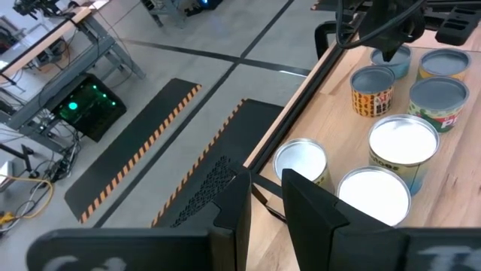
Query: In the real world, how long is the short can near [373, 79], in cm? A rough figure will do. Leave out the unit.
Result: 8
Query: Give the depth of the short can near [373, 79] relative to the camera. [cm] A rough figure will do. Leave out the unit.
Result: 39
